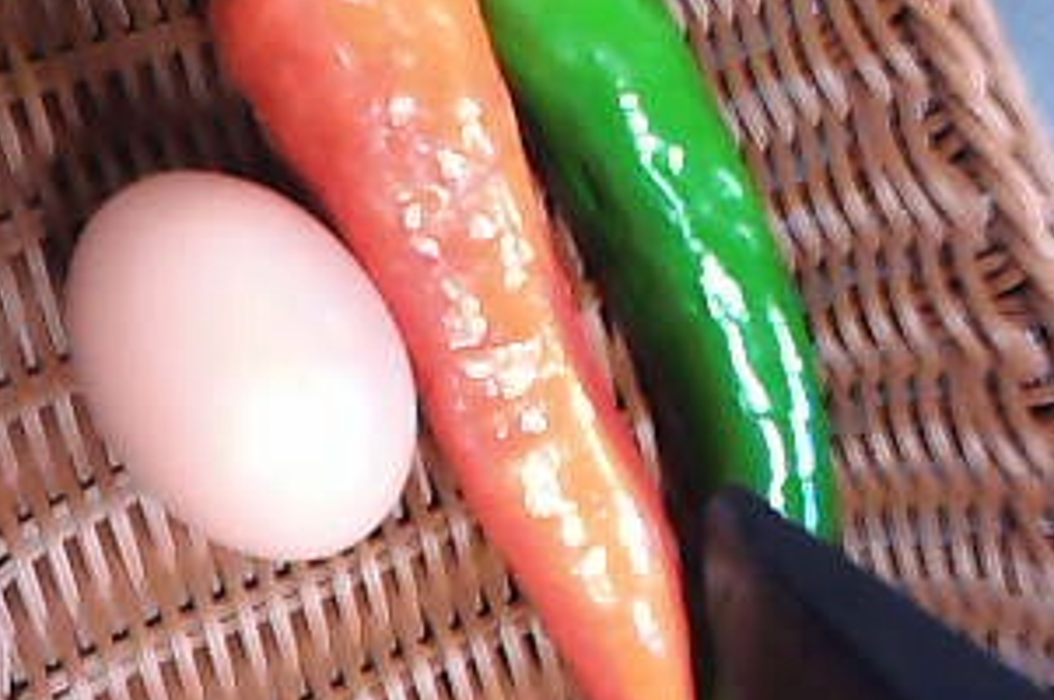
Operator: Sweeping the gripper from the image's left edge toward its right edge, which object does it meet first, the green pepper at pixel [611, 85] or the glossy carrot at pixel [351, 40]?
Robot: the glossy carrot
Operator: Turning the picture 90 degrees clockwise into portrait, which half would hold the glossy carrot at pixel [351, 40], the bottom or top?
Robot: top
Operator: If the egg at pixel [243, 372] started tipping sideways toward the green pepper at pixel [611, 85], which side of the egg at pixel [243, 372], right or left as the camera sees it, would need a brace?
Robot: right
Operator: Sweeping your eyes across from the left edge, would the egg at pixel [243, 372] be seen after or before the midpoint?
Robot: before
